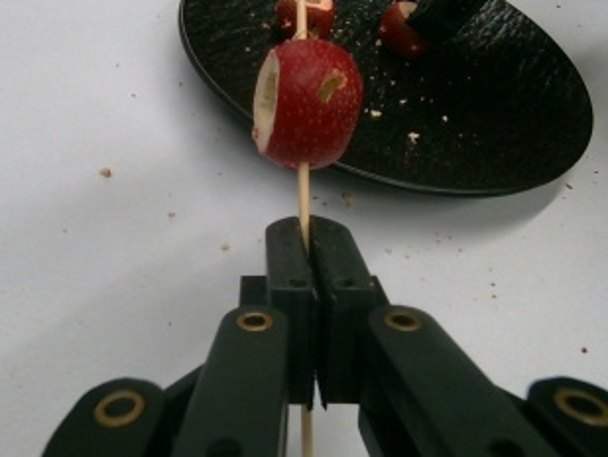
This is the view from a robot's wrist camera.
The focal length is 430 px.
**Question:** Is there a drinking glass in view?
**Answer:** No, there isn't one.

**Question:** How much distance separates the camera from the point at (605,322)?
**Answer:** Roughly 6.9 in.

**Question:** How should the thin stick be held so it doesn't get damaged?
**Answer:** Grip it firmly but gently, since a thin stick like that could snap if squeezed or bent too hard.

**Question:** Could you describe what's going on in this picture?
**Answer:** A black gripper is holding a thin skewer with a red, fruit-like piece threaded onto it. Behind it, a dark plate holds more red pieces, with another black object reaching in at the top. Small crumbs are scattered over the plate and the white surface.

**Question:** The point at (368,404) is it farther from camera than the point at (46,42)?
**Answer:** No

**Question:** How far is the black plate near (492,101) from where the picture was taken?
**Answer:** Close to 8.9 in.

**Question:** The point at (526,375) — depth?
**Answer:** 6.0 in.

